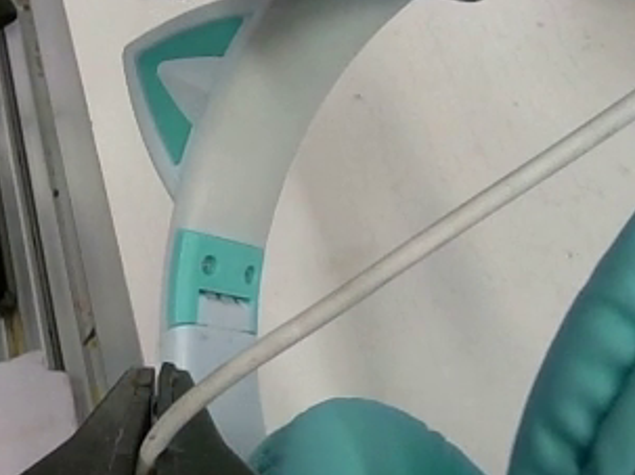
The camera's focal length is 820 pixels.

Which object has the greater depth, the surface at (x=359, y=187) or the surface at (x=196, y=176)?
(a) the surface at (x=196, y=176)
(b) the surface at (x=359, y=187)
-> (b) the surface at (x=359, y=187)
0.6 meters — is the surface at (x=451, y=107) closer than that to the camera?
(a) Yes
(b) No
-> (a) Yes
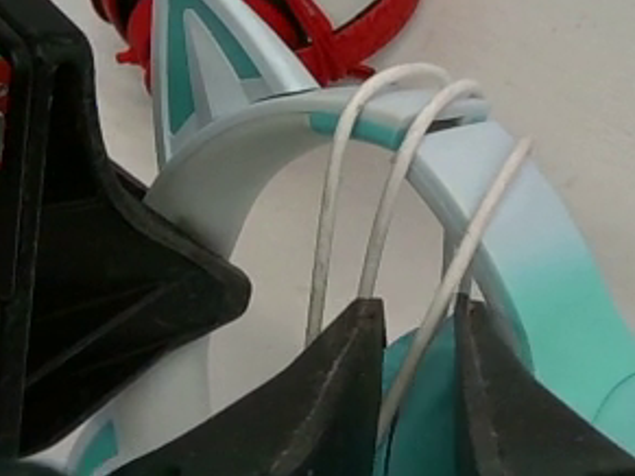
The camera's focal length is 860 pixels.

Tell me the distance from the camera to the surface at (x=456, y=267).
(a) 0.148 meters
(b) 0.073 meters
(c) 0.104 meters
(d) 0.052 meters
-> (a) 0.148 meters
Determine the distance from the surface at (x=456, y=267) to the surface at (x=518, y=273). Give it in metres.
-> 0.011 meters.
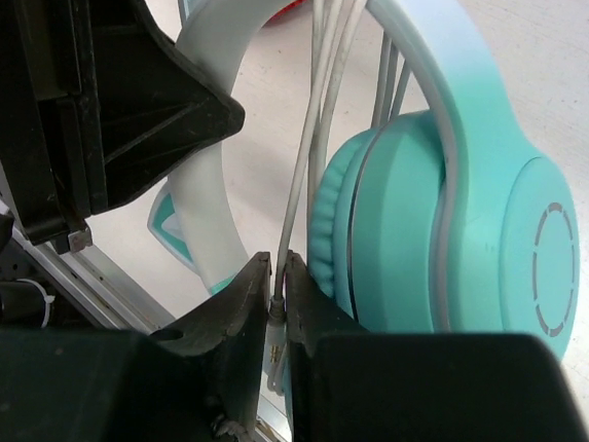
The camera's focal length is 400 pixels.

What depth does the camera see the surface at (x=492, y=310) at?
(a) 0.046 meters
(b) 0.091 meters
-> (b) 0.091 meters
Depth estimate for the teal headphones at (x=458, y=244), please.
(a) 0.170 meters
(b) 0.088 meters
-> (b) 0.088 meters
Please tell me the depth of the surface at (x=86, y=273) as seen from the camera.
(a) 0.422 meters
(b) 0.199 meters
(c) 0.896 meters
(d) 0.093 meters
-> (a) 0.422 meters
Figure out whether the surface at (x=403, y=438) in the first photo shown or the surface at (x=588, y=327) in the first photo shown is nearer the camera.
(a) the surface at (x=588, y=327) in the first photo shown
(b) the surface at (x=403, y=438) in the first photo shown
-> (a) the surface at (x=588, y=327) in the first photo shown
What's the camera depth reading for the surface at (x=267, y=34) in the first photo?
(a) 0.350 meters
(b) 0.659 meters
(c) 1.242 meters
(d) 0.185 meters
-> (d) 0.185 meters
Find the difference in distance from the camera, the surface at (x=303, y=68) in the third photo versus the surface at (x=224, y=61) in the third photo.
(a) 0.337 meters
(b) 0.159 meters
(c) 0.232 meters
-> (c) 0.232 meters
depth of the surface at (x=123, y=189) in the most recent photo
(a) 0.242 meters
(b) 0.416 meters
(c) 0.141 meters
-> (c) 0.141 meters
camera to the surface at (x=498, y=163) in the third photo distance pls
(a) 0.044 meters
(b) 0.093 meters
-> (b) 0.093 meters
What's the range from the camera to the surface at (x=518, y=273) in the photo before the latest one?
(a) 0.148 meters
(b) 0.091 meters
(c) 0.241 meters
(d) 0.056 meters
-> (a) 0.148 meters
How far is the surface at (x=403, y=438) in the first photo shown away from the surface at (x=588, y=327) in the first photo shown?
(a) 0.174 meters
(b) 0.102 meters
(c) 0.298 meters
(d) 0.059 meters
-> (d) 0.059 meters
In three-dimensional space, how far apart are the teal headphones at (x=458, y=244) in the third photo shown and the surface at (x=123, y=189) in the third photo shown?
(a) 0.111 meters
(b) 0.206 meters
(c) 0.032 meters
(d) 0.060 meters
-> (a) 0.111 meters
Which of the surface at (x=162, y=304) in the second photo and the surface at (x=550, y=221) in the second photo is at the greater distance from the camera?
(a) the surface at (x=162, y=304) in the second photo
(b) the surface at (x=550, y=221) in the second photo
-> (a) the surface at (x=162, y=304) in the second photo
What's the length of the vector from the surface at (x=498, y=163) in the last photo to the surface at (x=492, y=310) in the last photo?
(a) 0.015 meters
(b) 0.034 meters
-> (b) 0.034 meters
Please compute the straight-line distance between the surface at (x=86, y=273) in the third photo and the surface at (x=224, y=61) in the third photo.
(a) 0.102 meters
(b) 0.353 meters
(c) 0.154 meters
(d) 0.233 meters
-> (b) 0.353 meters
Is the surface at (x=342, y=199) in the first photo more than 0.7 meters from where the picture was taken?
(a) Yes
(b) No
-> (b) No
